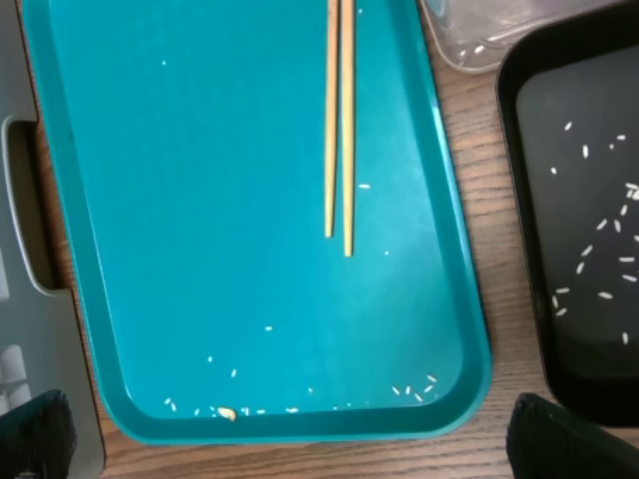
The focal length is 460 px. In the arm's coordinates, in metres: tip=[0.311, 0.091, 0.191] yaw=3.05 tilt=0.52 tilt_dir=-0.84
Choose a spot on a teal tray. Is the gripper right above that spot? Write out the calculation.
Teal tray: at (275, 329)
Where the gripper would land: (417, 283)
Gap right in the image ≈ -0.096 m
Gap up in the image ≈ -0.039 m
Image right, in the arm's axes = (cos(yaw), sin(yaw)) = (cos(3.05), sin(3.05)) = (-0.996, 0.091)
Image up, in the arm's axes = (-sin(yaw), cos(yaw)) = (-0.091, -0.996)
Move = gap right * image right + gap up * image up = -0.096 * (-0.996, 0.091) + (-0.039) * (-0.091, -0.996) = (0.099, 0.030) m
New position = tip + move = (0.311, 0.091) + (0.099, 0.030) = (0.410, 0.121) m
Distance to move = sqrt(0.099^2 + 0.030^2) = 0.103 m
Lined up (within 0.02 m)? 0.103 >= 0.02, so no
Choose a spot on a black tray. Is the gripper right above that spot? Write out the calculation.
Black tray: at (618, 46)
Where the gripper would land: (417, 283)
Gap right in the image ≈ 0.094 m
Gap up in the image ≈ 0.124 m
Image right, in the arm's axes = (cos(yaw), sin(yaw)) = (cos(3.05), sin(3.05)) = (-0.996, 0.091)
Image up, in the arm's axes = (-sin(yaw), cos(yaw)) = (-0.091, -0.996)
Move = gap right * image right + gap up * image up = 0.094 * (-0.996, 0.091) + 0.124 * (-0.091, -0.996) = (-0.105, -0.115) m
New position = tip + move = (0.311, 0.091) + (-0.105, -0.115) = (0.206, -0.024) m
Distance to move = sqrt((-0.105)^2 + (-0.115)^2) = 0.156 m
Lined up (within 0.02 m)? 0.156 >= 0.02, so no
